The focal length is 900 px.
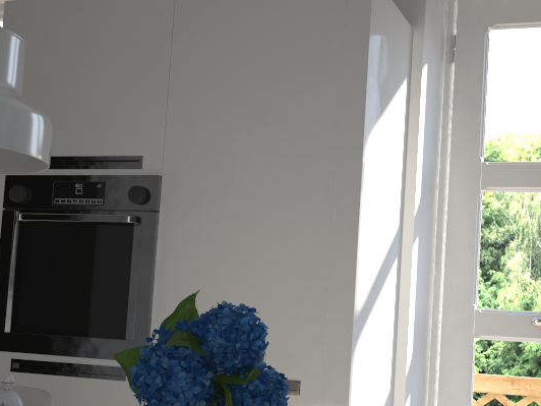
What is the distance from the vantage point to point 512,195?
39.2ft

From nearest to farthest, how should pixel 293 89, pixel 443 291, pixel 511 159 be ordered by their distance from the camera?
pixel 293 89, pixel 443 291, pixel 511 159

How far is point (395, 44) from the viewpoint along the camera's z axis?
3.07 metres

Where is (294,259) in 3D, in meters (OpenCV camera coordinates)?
(0.07, 0.18, 2.78)

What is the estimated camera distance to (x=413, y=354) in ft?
10.5

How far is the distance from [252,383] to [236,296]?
60.8 inches

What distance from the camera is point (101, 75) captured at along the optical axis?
317cm

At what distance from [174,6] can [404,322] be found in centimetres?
133

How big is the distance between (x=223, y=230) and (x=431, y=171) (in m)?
0.95

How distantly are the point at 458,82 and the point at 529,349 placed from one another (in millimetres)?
8842

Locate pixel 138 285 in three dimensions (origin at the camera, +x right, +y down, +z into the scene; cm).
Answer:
(-43, 27, 297)

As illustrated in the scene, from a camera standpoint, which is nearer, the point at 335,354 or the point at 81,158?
the point at 335,354

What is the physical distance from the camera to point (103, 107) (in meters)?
3.14

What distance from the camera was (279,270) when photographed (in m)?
2.80

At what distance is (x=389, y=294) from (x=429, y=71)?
0.88 m

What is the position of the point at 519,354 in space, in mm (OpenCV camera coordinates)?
(3290, 2003, 11620)

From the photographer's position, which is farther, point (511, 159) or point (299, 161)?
point (511, 159)

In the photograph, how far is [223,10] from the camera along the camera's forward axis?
302cm

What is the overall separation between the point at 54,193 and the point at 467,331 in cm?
158

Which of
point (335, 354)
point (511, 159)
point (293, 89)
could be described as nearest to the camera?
point (335, 354)

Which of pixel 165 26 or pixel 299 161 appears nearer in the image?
pixel 299 161

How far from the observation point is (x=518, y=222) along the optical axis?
1189cm

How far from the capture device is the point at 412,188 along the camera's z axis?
320 centimetres
